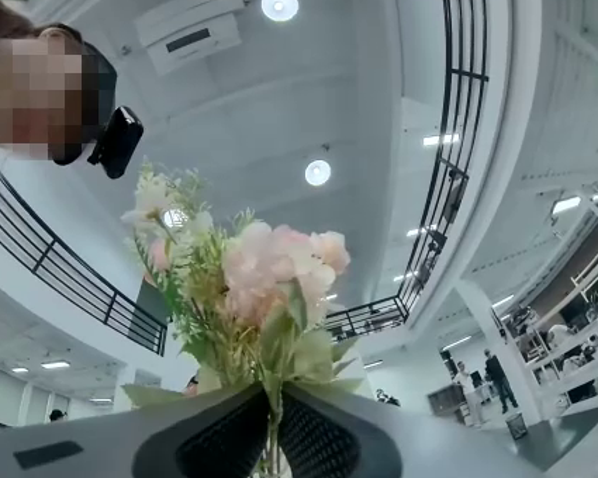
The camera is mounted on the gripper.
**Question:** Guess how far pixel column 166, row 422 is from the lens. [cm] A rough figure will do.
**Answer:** 4cm

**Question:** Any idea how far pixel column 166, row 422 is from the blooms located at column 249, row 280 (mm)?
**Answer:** 75mm

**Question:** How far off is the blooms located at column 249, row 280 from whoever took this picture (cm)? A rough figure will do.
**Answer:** 11cm

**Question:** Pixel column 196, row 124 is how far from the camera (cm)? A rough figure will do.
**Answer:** 361cm

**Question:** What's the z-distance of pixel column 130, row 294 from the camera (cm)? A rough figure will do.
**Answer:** 360cm

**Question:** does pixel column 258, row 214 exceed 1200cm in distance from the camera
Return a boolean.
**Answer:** false

